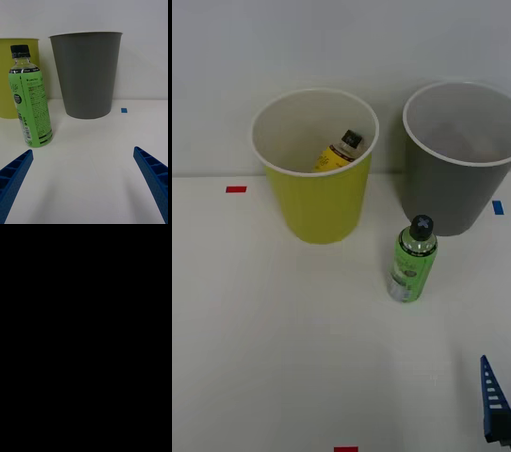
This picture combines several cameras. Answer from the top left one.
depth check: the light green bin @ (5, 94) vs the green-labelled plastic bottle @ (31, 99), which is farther The light green bin is more distant.
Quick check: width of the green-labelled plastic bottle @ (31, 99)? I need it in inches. It's about 2.4 in across.
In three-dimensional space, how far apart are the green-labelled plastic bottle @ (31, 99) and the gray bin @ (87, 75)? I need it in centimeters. ~16.2 cm
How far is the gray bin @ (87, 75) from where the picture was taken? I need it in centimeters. 35.4 cm.
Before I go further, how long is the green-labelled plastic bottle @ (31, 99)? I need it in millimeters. 206 mm end to end.
